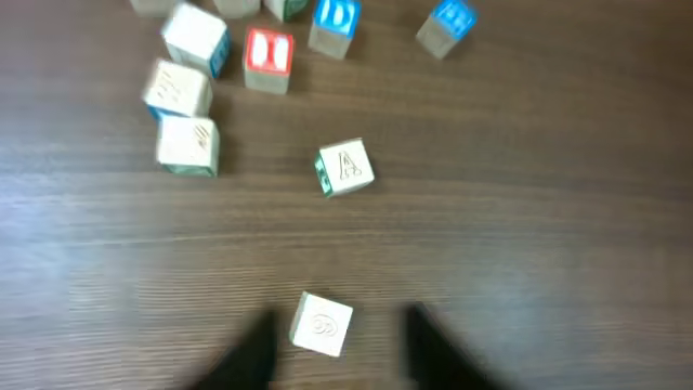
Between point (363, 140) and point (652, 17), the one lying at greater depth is point (652, 17).
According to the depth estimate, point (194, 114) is 0.22 m from the camera.
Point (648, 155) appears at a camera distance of 0.34 m.
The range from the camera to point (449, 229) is 0.27 m.
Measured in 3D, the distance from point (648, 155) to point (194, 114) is 0.40 m.
